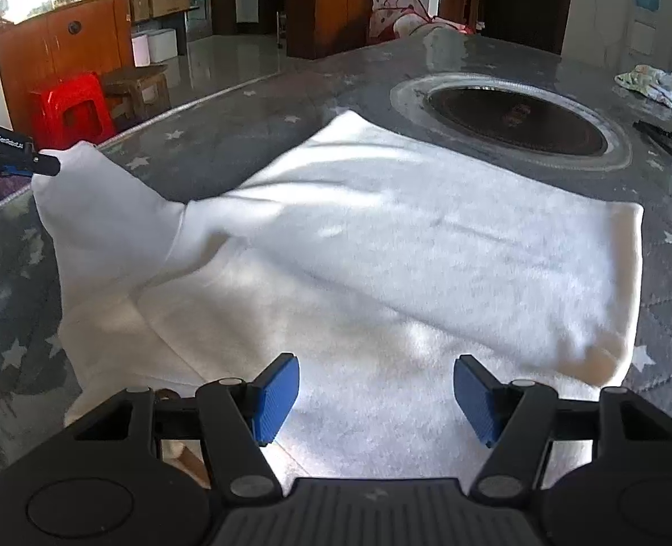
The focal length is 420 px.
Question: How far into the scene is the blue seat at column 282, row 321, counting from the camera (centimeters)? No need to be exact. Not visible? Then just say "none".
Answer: none

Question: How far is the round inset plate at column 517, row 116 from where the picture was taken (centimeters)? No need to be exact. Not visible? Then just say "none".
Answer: 46cm.

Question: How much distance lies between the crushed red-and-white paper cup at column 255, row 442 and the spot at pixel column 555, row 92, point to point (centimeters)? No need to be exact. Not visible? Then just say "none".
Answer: none

